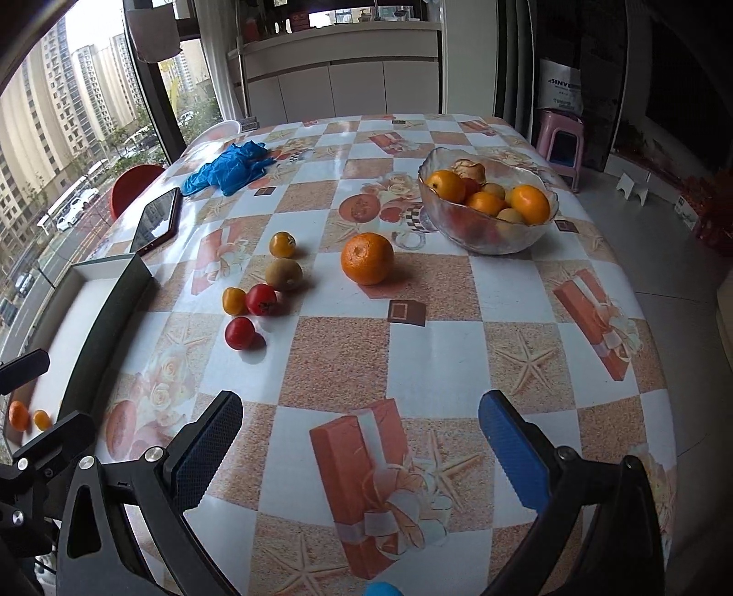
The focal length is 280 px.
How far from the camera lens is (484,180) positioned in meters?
0.233

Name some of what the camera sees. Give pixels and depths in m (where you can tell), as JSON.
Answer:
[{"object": "clear glass fruit bowl", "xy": [486, 229]}, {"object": "loose large orange", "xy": [368, 258], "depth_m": 0.186}]

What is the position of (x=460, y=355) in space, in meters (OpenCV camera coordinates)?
(0.063, 0.027, 0.168)

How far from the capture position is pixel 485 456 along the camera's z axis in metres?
0.130

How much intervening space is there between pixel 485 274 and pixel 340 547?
0.211 meters

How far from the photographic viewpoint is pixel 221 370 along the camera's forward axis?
0.581 feet

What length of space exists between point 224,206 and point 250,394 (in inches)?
10.26

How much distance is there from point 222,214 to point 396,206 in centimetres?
20.7

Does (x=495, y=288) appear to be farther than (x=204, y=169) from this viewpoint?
No

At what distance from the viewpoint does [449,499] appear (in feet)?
0.392

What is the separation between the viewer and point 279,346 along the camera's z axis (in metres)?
0.184

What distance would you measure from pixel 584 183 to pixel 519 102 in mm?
831

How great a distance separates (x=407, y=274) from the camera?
21.2 centimetres

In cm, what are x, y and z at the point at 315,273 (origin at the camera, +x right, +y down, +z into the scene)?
(-3.5, -3.2, 22.1)

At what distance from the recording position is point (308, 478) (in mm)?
133

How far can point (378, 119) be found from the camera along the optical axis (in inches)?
18.06

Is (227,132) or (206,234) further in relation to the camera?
(227,132)

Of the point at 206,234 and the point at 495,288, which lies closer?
the point at 495,288
